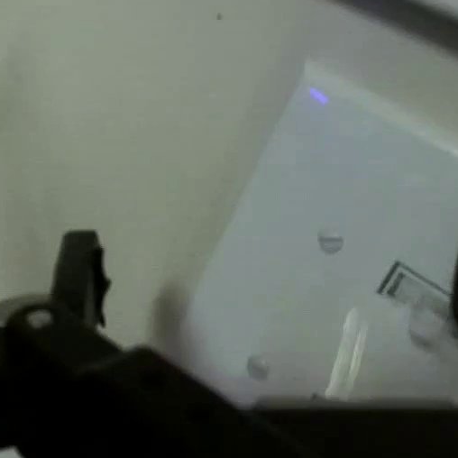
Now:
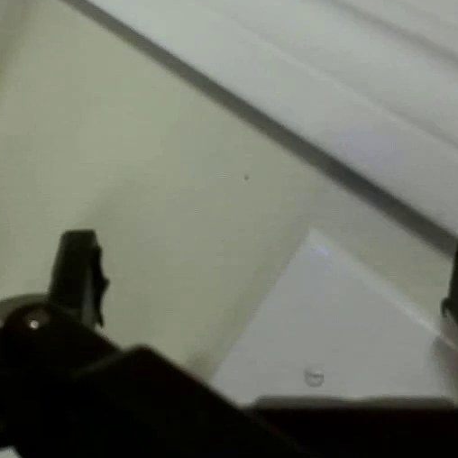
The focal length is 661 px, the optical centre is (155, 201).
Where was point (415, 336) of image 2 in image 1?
[448, 172]
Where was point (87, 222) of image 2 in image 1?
[38, 106]
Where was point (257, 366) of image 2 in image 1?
[259, 239]
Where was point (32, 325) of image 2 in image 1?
on the gripper
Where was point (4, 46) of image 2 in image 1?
out of view
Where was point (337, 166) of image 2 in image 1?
out of view
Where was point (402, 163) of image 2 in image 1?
out of view
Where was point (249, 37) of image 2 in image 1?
out of view
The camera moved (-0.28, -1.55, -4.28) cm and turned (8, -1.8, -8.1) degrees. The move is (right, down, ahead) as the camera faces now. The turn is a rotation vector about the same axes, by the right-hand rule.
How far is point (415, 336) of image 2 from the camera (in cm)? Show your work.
Same point in image 1: (448, 172)
Lens distortion: small
Without the rotation = (448, 172) rotated by (-8, 1.8, 8.1) degrees = (470, 309)
Shift in x = 470 - 415 = 55 px
Pixels from centre = 470 - 155 = 315 px
Depth = (focal length * move right - pixels from centre * move ahead) / shift = (661 * (-0.28) - 315 * (-4.28)) / 55 = (-185.08 - (-1348.2)) / 55 = 1163.12 / 55 = 21.1 cm
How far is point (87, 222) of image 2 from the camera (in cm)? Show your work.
Same point in image 1: (38, 106)
Lens distortion: small
Without the rotation = (38, 106) rotated by (-8, 1.8, 8.1) degrees = (68, 185)
Shift in y = 185 - 222 = -37 px
Pixels from centre = 185 - 201 = -16 px
Depth = (focal length * move down - pixels from centre * move ahead) / shift = (661 * (-1.55) - (-16) * (-4.28)) / (-37) = (-1024.55 - 68.48) / (-37) = -1093.03 / (-37) = 29.5 cm
